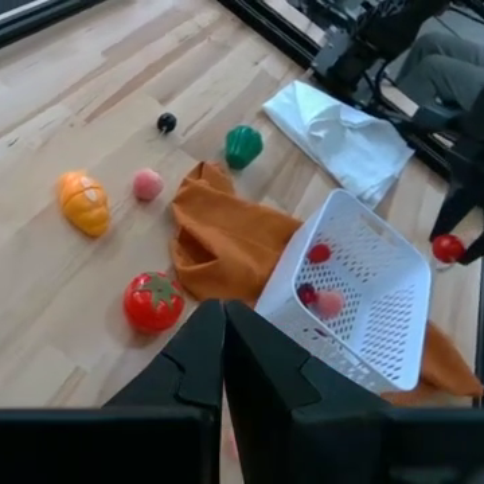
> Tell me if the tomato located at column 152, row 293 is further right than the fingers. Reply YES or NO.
NO
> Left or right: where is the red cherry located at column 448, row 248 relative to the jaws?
right
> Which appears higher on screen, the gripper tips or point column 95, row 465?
the gripper tips
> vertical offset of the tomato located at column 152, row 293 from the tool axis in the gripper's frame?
11.3 centimeters down
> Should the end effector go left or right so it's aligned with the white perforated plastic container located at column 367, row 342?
right
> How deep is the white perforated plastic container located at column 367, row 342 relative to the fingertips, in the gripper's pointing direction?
roughly 32.6 centimeters
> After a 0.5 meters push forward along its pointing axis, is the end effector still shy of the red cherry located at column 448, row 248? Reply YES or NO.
NO
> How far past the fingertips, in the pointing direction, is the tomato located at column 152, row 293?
roughly 24.5 centimeters
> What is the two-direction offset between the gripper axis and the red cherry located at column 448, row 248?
20.2 centimeters right, 6.8 centimeters down
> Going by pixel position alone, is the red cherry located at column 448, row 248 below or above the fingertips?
above
